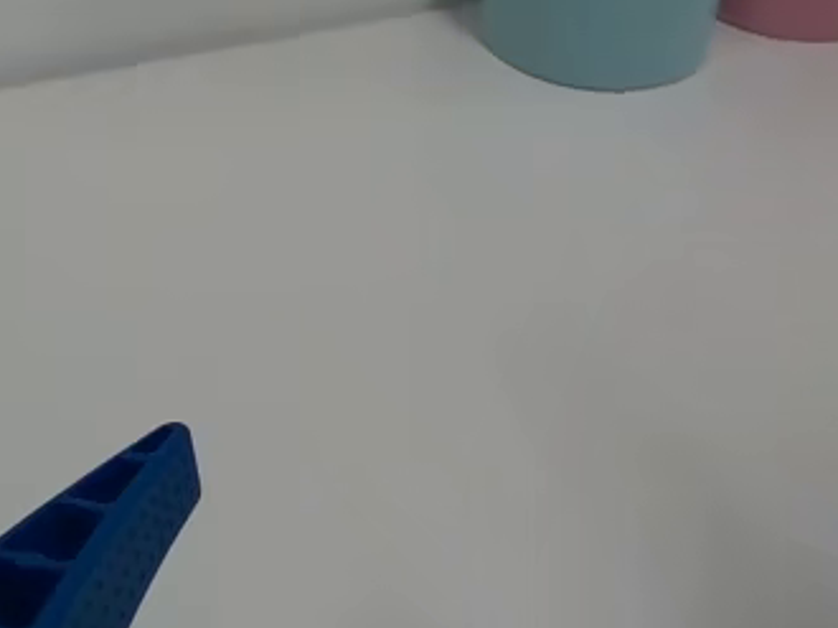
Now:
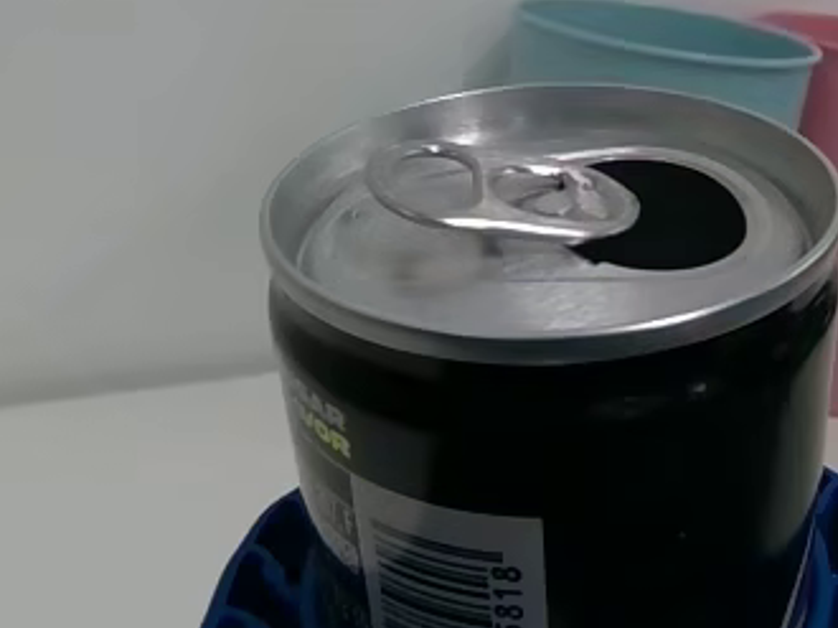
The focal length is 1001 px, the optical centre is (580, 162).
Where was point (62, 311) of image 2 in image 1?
out of view
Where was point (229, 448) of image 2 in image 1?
[277, 94]
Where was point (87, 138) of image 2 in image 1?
out of view
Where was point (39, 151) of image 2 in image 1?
out of view
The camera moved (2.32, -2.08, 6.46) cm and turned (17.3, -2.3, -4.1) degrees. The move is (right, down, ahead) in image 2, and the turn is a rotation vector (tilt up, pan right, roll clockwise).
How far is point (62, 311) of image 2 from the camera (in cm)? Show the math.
In image 1: out of view, so can't triangulate
Depth ≈ 51.1 cm
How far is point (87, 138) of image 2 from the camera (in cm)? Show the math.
In image 1: out of view, so can't triangulate
Depth ≈ 49.1 cm
